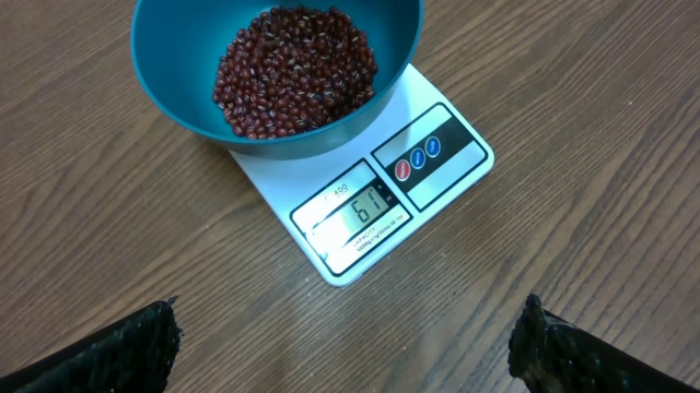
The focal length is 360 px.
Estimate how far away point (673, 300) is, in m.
0.234
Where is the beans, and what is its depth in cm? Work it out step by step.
Position in the image: (295, 71)
Endpoints: (216, 103), (365, 37)
Size in pixels = √((365 − 216)² + (103 − 37)²) = 163 px
Actual size ≈ 11.7 cm
Distance = focal length × actual size / size in pixels = 360 × 11.7 / 163 = 25.8 cm
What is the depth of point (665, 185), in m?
0.259
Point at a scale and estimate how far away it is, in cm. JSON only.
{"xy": [279, 180], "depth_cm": 25.5}
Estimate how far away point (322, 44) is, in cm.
25.7
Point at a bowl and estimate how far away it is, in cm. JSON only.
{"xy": [164, 49], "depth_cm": 21.9}
